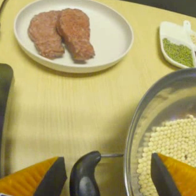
need distance pixel (150, 15) to the pale beans seen at (190, 149)
[cm] Answer: 39.9 centimeters
What is the direct line distance between the wooden table seen at (63, 111) and pixel (93, 140) (cm)? Answer: 5.6 centimeters
Depth-wise, how much farther is pixel (150, 15) than the wooden table seen at (63, 111) (cm)? Answer: 20.8 centimeters
is pixel (78, 33) behind pixel (99, 150) depth-wise
Return a boolean. Answer: true
How far back from the lens is the pale beans seen at (190, 149) (cm)? Answer: 23.2 centimeters
If you stretched a string from pixel (67, 98) straight to pixel (173, 143), how long would it be (cm)? Answer: 15.7 centimeters
the depth at pixel (93, 140) (cm)? Answer: 22.6 centimeters
